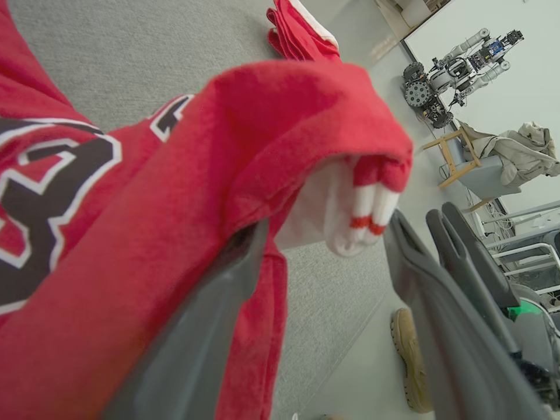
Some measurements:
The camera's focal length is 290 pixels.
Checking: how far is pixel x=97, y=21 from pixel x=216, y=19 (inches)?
6.0in

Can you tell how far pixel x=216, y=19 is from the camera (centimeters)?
31.8cm

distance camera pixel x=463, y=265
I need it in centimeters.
19.3cm

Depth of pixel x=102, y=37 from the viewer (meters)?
0.201m

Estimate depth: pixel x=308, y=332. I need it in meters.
0.234m

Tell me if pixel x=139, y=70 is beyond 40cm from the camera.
no

